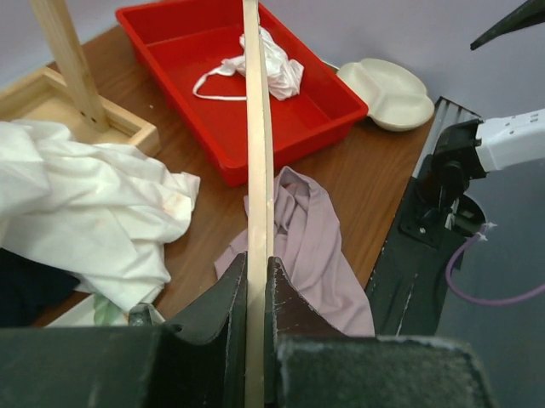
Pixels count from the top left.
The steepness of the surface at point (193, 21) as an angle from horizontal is 87 deg.
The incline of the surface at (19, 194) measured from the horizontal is 74 deg.
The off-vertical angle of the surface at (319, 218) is 73 deg.
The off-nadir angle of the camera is 33 deg.
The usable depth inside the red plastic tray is 73 mm.
